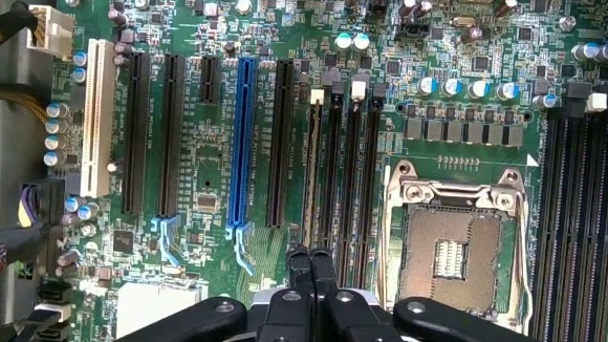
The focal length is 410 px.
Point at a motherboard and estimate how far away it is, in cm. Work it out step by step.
Pixel: (233, 125)
Edges: (46, 161), (557, 142)
Apparent span = √((557 - 46)² + (161 - 142)²) = 511 px
Real span ≈ 27.4 cm
Distance = focal length × real span / apparent span = 410 × 27.4 / 511 = 22.0 cm
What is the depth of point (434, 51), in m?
0.219
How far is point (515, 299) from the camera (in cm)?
21.8
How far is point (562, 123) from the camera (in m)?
0.209
